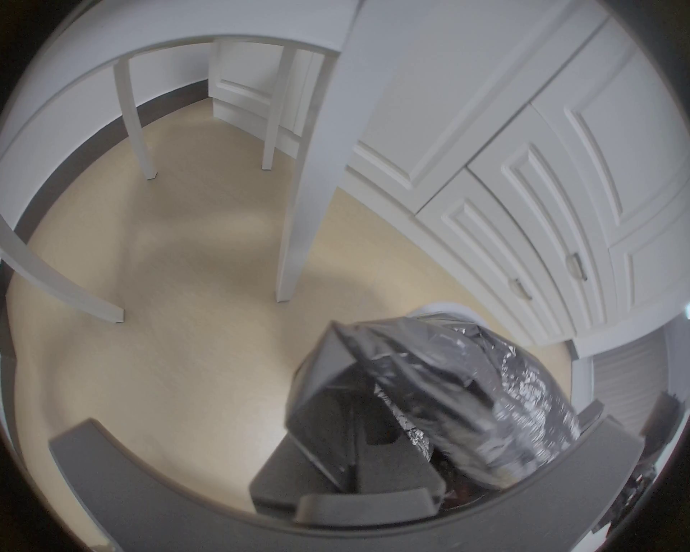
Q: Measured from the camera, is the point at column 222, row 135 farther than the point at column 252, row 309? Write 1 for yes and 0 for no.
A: 1
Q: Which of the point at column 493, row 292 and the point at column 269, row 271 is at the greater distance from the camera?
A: the point at column 493, row 292
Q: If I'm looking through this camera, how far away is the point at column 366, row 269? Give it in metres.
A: 0.444 meters
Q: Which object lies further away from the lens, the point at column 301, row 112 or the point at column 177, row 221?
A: the point at column 301, row 112
